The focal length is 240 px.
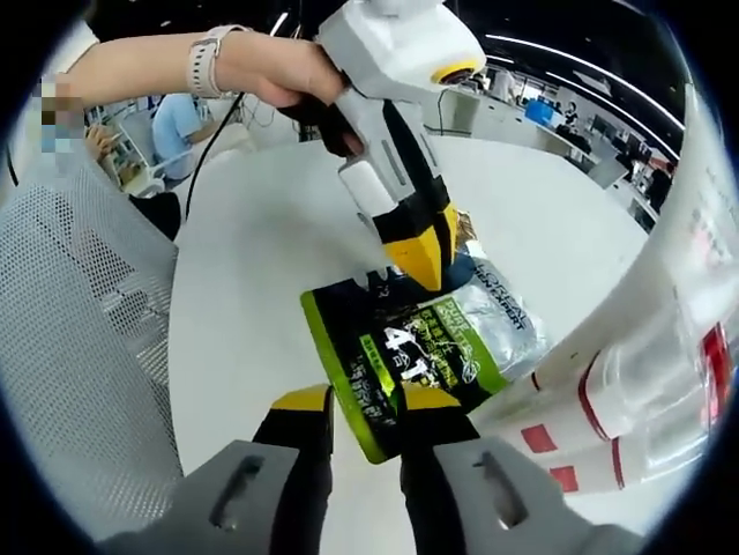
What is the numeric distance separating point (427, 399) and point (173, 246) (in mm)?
251

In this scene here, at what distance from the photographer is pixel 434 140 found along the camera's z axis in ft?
1.407

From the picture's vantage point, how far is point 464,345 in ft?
0.466

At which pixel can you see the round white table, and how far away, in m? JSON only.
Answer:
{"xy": [248, 290], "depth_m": 0.162}

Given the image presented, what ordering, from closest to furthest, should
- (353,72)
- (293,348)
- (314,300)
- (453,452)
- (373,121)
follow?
(453,452), (353,72), (373,121), (293,348), (314,300)

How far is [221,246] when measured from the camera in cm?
19.1

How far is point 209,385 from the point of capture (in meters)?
0.114

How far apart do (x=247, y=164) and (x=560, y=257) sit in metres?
0.437

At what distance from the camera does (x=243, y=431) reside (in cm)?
10.0

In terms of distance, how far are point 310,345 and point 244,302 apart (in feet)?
0.194

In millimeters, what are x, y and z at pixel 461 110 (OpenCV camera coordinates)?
(1301, -2299, 2592)

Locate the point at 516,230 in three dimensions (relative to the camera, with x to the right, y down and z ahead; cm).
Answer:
(17.3, -5.4, 24.0)

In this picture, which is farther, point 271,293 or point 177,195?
point 177,195

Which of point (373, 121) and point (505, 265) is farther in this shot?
point (505, 265)

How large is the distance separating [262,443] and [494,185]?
393 mm

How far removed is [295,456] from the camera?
56 mm

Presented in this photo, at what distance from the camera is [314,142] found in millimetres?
367

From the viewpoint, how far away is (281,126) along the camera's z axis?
129.4cm
